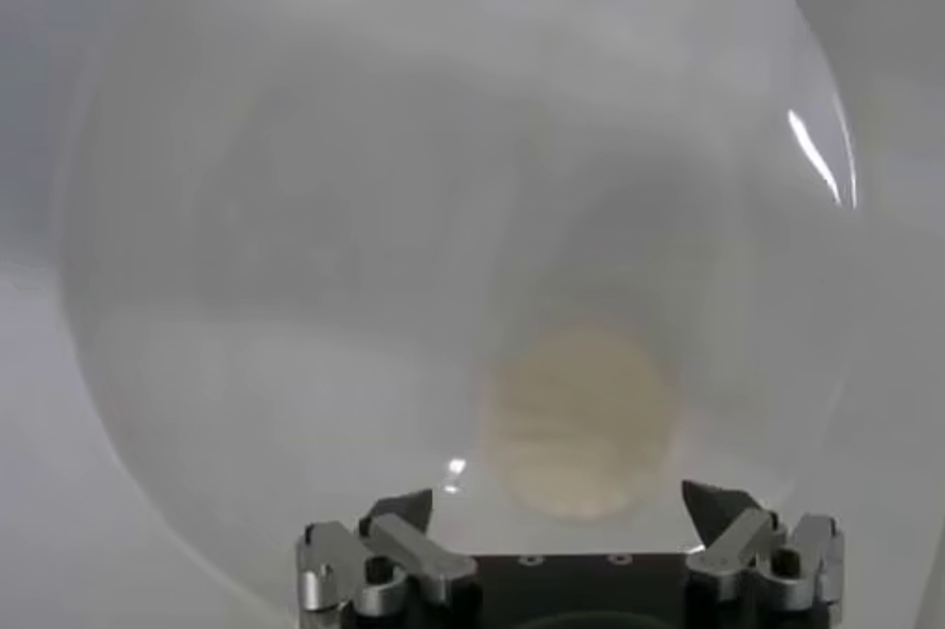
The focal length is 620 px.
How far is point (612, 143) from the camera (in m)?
0.256
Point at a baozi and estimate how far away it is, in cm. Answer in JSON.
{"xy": [575, 422], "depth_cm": 27.0}
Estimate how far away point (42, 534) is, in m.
0.227
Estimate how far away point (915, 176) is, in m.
0.302
